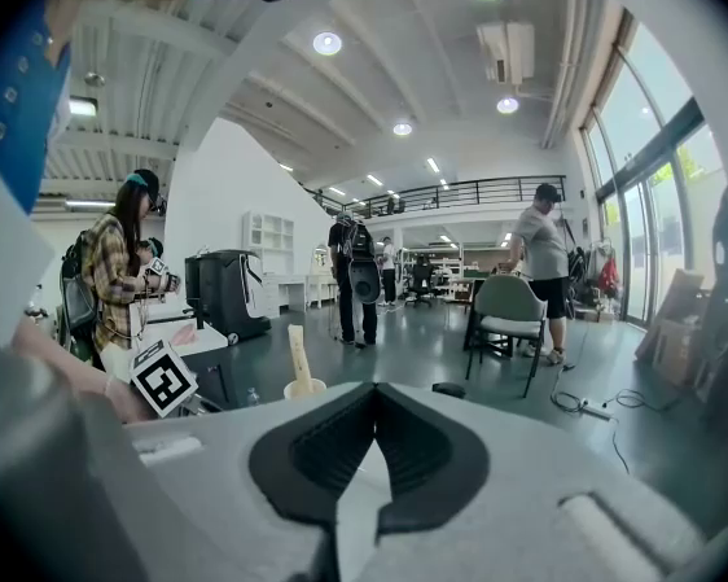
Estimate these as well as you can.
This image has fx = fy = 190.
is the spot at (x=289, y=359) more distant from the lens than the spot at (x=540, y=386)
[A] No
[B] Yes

B

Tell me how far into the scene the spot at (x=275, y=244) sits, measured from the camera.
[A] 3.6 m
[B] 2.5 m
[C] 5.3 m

A

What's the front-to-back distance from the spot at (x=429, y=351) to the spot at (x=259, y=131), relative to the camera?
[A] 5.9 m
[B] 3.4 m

B

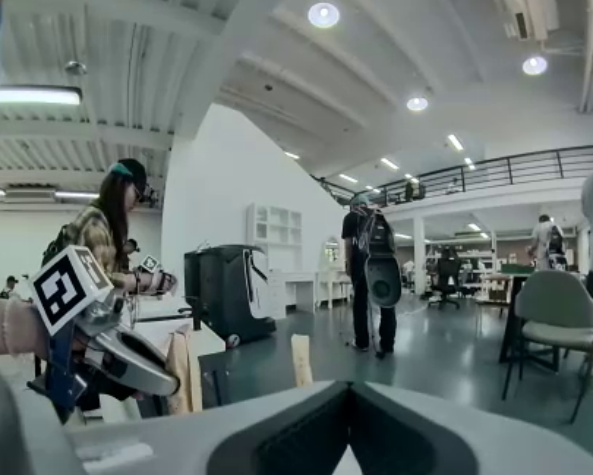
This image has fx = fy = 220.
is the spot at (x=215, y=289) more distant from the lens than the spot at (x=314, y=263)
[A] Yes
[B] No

B

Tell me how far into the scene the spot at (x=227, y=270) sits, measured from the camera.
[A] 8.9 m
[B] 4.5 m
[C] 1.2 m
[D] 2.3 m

D

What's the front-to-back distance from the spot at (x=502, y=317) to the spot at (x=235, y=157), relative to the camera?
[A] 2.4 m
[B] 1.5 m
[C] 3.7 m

B

